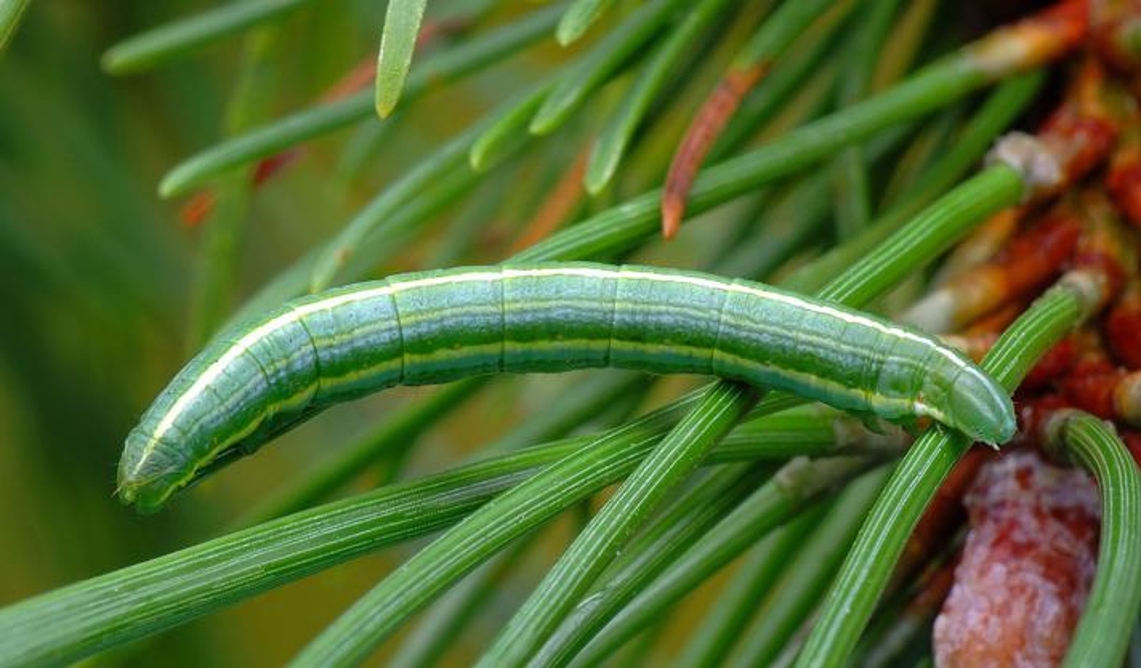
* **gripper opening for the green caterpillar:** 0.3 cm
